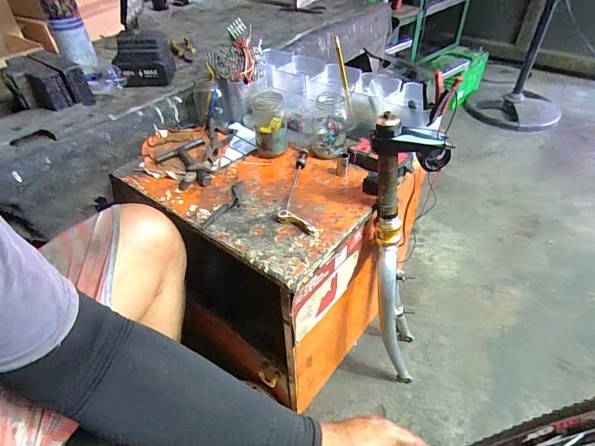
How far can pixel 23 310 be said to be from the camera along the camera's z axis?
0.925 ft

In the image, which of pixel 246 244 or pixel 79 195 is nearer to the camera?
pixel 246 244

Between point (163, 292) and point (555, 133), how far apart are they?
1794 mm

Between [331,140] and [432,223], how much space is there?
71.3 centimetres

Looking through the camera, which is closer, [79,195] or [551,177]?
[79,195]

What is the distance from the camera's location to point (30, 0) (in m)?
0.814

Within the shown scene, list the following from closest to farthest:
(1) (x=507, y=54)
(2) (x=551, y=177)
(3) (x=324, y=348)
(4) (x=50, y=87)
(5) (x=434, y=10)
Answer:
(4) (x=50, y=87) < (3) (x=324, y=348) < (2) (x=551, y=177) < (5) (x=434, y=10) < (1) (x=507, y=54)

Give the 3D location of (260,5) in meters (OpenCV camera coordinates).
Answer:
(-0.129, -0.749, 1.268)

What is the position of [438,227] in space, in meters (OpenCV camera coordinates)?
(0.472, 0.016, 1.230)

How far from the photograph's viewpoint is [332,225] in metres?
0.561

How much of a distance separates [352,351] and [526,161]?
114.7 cm

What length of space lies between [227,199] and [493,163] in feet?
4.257

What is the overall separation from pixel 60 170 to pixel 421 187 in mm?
688

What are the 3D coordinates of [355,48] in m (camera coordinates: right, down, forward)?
(0.181, -0.545, 1.153)

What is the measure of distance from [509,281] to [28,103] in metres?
1.203

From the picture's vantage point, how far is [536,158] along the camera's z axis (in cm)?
151.2

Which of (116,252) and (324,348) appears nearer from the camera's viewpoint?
(116,252)

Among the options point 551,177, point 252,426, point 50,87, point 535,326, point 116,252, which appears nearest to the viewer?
point 252,426

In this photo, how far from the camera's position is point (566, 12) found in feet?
6.460

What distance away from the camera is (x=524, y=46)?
1.950 m

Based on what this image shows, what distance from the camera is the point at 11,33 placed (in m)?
0.811

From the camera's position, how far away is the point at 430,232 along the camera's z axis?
1217mm

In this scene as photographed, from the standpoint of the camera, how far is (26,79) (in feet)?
1.975
